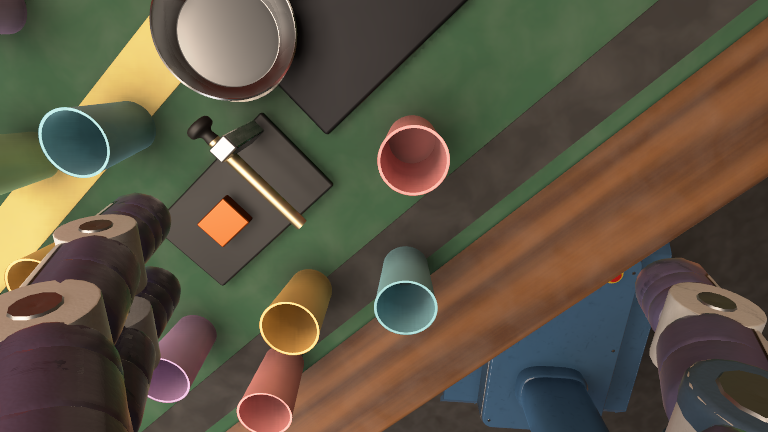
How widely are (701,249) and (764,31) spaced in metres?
1.091

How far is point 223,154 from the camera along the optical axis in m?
0.359

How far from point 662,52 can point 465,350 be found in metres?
0.378

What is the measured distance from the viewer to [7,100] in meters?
0.439

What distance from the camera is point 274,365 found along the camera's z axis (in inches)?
19.56

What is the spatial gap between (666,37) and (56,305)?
0.474 m

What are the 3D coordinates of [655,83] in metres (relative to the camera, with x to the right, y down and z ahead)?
(0.251, -0.123, 0.407)

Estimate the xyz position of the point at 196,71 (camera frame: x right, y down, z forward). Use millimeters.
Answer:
(-161, -124, 378)

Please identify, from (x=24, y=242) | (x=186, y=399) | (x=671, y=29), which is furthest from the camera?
(x=186, y=399)

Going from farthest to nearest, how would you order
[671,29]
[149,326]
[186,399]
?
[186,399] > [671,29] > [149,326]

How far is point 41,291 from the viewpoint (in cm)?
7.3

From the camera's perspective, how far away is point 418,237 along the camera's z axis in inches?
18.58

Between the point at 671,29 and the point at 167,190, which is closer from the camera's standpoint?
the point at 671,29

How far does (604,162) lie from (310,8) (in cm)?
32.4

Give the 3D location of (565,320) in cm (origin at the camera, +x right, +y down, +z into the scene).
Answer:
(44.7, 25.7, 108.2)

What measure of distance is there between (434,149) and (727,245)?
1281 millimetres

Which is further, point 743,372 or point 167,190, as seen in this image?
point 167,190

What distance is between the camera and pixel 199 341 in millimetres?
493

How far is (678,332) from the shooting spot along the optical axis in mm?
94

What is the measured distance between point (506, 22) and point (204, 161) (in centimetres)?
32.3

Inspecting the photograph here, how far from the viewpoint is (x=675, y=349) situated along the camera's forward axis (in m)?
0.091

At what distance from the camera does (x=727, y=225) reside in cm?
125.5

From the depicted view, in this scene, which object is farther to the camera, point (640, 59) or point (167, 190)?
point (167, 190)
